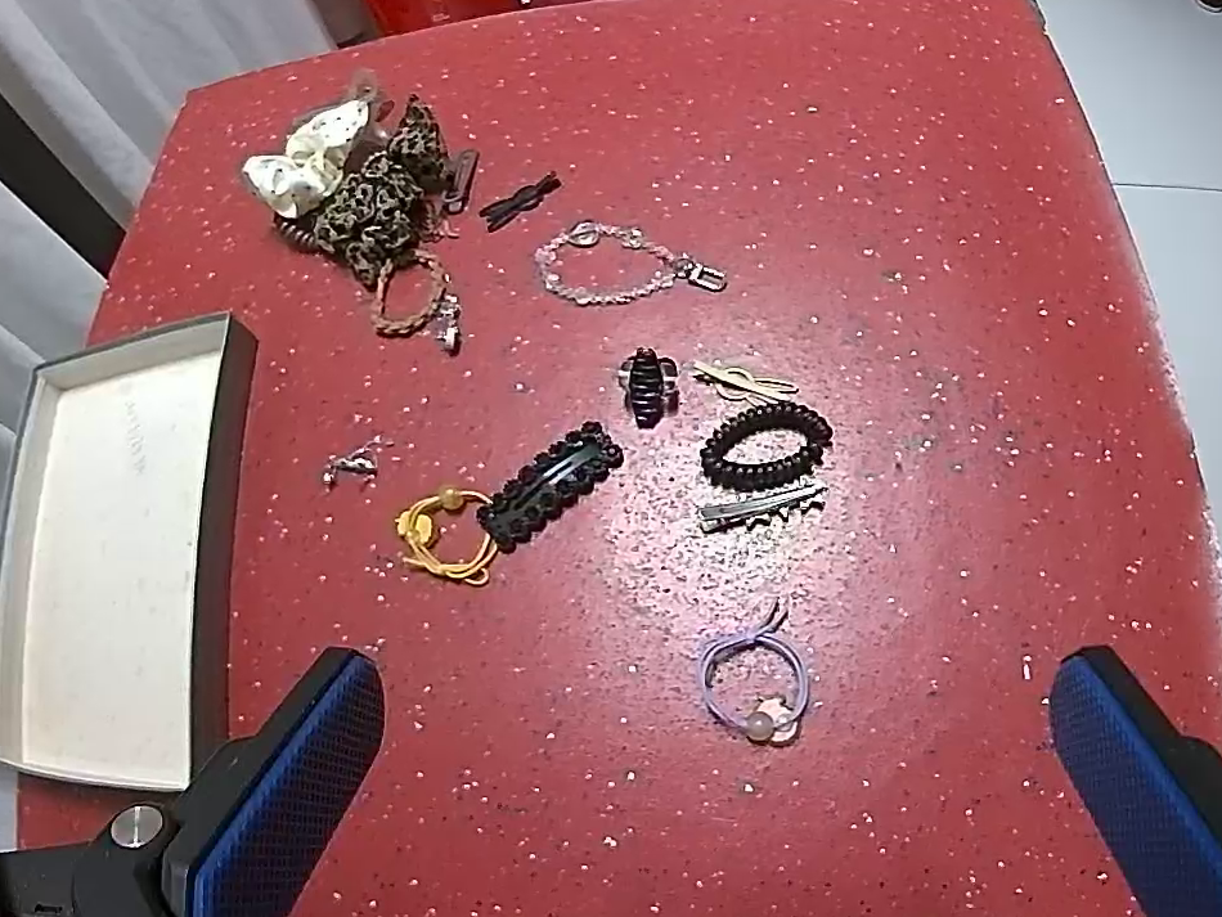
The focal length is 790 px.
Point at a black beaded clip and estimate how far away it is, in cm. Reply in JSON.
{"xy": [588, 454], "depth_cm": 40.9}
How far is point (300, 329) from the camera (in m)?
0.464
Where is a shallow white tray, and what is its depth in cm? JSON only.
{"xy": [116, 536], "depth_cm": 41.0}
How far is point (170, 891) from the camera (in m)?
0.058
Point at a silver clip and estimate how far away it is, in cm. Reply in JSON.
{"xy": [751, 507], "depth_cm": 39.2}
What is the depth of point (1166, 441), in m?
0.395
